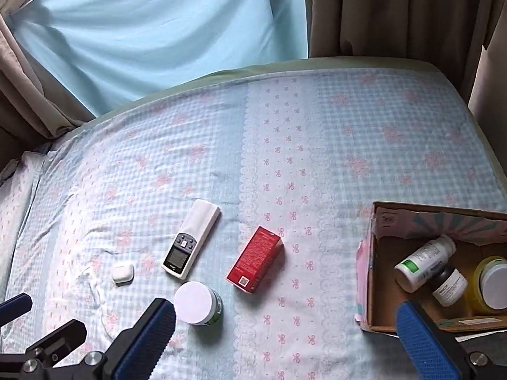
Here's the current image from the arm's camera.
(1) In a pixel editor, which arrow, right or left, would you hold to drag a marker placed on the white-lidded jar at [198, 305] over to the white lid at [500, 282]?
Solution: right
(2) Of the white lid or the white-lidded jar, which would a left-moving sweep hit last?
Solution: the white-lidded jar
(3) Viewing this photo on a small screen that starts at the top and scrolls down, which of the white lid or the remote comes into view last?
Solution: the white lid
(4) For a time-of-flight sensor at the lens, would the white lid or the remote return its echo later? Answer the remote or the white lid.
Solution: the remote
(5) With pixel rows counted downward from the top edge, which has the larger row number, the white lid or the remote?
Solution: the white lid
